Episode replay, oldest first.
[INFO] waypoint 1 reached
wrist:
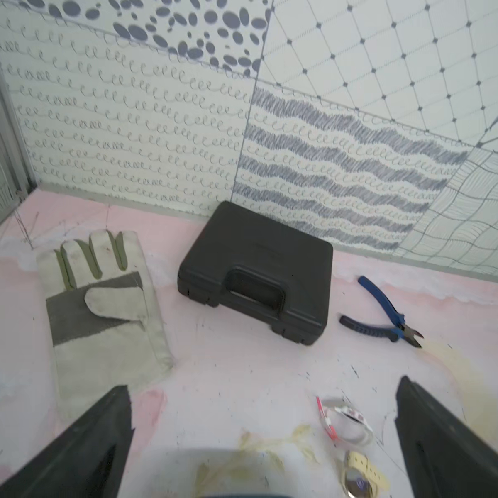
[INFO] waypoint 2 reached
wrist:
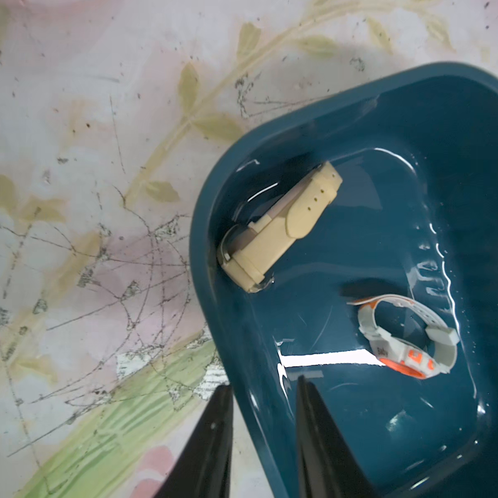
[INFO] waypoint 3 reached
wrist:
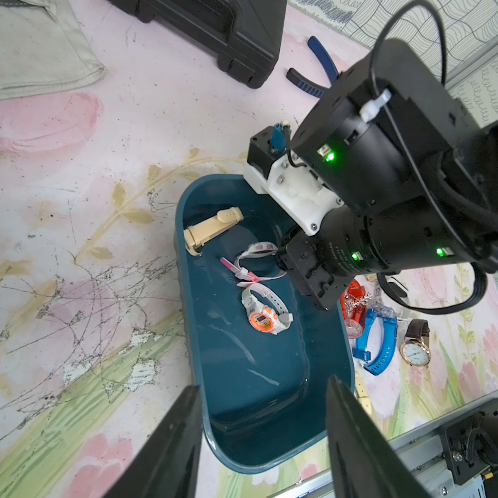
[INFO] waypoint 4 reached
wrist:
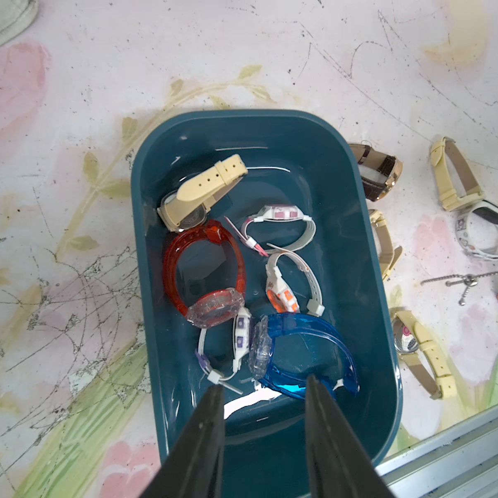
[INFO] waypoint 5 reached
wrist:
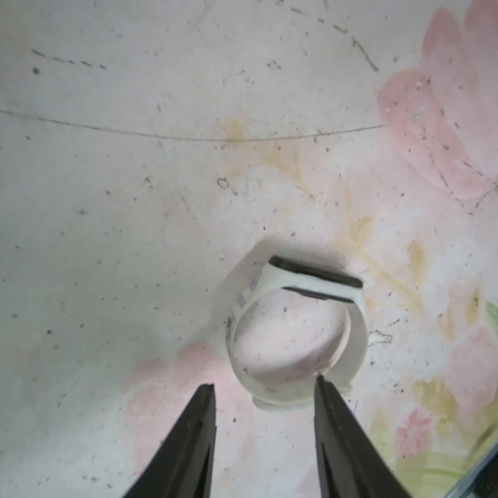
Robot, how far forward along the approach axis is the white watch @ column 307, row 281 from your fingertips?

3.2 centimetres from the fingertips.

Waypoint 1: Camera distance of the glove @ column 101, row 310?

The glove @ column 101, row 310 sits about 38.2 centimetres away.

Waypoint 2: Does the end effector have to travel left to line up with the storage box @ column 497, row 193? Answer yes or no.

no

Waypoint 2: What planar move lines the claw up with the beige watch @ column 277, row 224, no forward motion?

Jog 0.6 centimetres to the right and 3.4 centimetres up.

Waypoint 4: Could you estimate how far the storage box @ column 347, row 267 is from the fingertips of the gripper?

roughly 16.0 centimetres

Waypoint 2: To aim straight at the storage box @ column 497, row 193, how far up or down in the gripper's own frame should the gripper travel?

You need 4.3 centimetres up.

